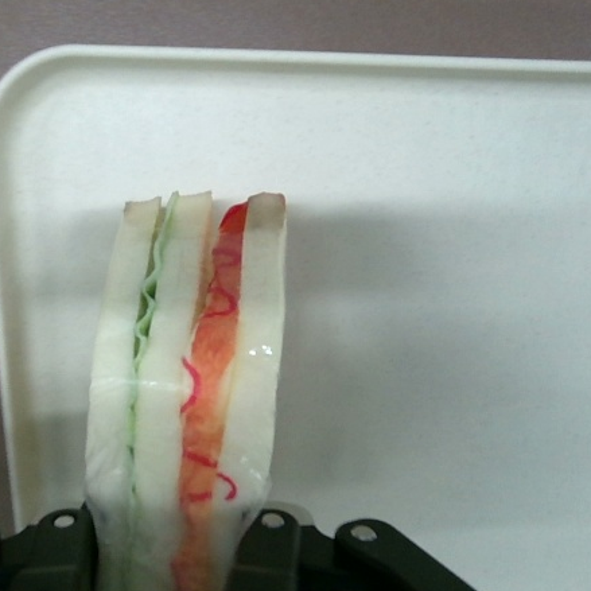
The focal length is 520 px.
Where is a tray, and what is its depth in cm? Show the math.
Location: (488, 155)
Edges: (308, 510), (322, 54)
Size in the image = sqrt((322 - 308)^2 + (510 - 54)^2) = 456 px
Actual size ≈ 17.4 cm
Depth = focal length * actual size / size in the image = 520 * 17.4 / 456 = 19.8 cm
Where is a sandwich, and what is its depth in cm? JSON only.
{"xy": [186, 427], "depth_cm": 11.6}
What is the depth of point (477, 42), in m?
0.173
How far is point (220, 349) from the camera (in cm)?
12.4
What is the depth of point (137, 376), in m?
0.121
